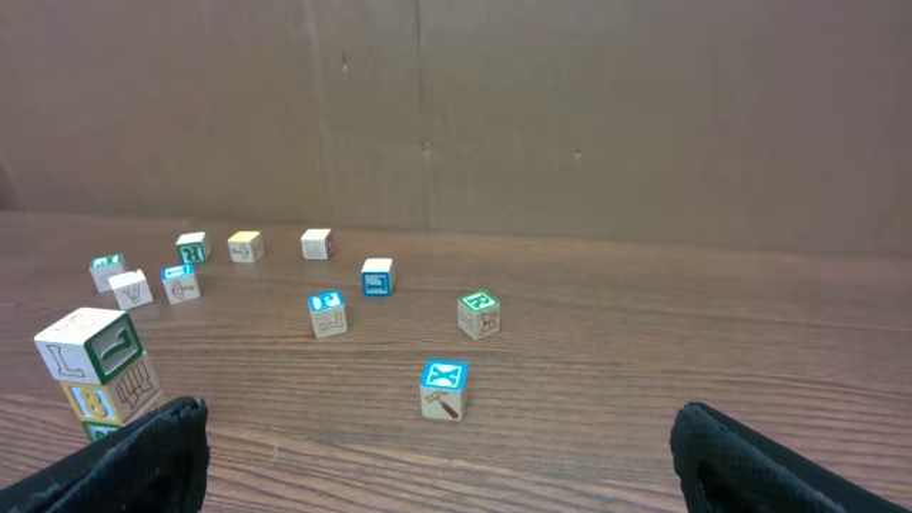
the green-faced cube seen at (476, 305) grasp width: 3.8 centimetres
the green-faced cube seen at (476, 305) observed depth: 41.8 centimetres
